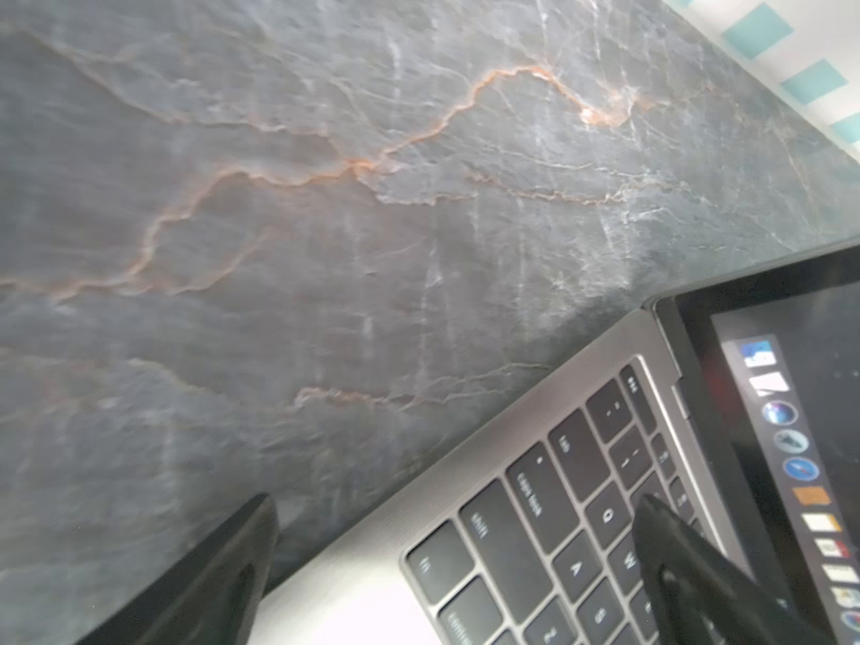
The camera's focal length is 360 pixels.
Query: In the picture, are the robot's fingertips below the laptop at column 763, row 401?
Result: yes
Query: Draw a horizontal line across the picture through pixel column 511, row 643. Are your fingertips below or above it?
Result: above
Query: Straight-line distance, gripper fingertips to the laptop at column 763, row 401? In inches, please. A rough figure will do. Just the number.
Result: 5
